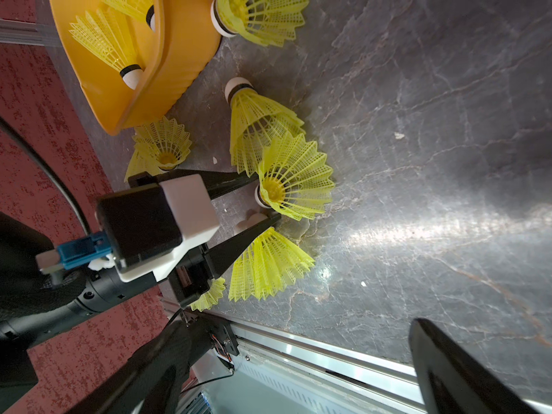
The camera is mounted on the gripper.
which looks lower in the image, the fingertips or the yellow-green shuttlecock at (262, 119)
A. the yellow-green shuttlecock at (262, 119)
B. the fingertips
B
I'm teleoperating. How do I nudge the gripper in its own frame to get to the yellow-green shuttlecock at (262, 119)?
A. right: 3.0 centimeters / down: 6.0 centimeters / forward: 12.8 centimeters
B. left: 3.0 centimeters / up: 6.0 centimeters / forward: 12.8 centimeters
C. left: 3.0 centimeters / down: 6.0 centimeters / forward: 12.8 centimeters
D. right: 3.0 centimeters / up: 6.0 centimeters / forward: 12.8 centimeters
B
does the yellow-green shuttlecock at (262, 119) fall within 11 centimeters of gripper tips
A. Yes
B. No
B
